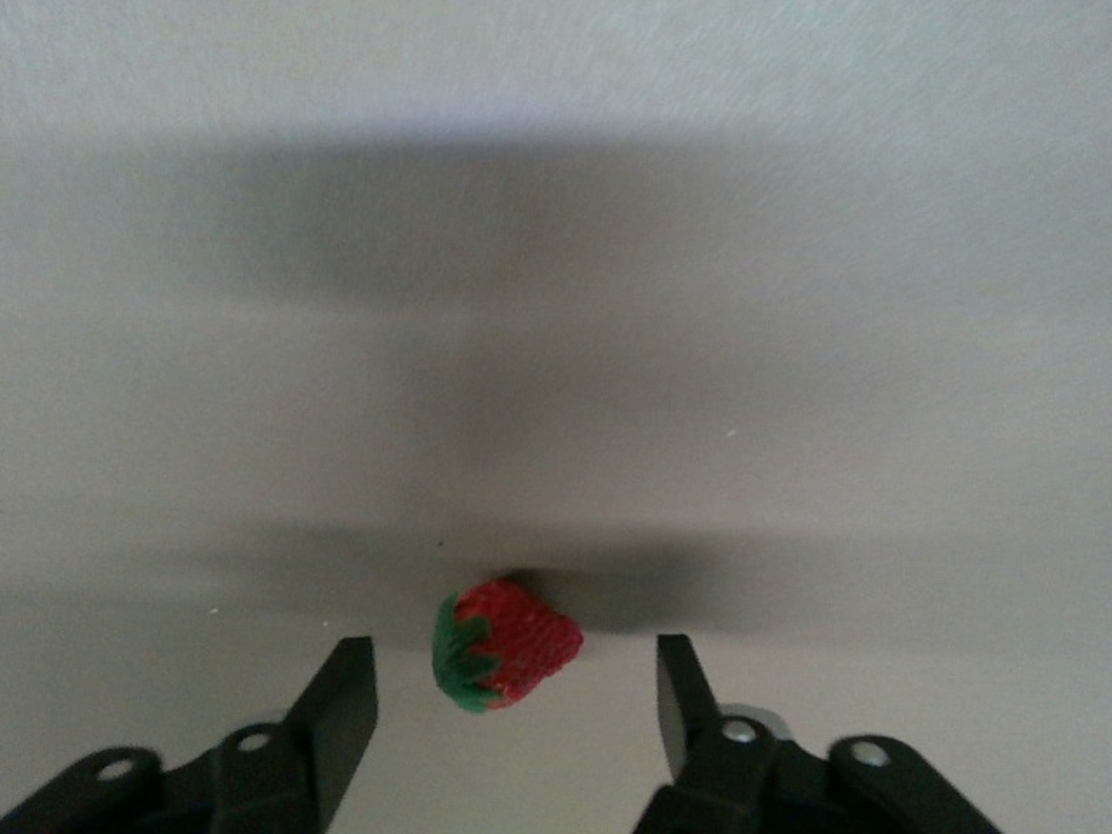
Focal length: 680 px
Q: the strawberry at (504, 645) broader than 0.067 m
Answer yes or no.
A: No
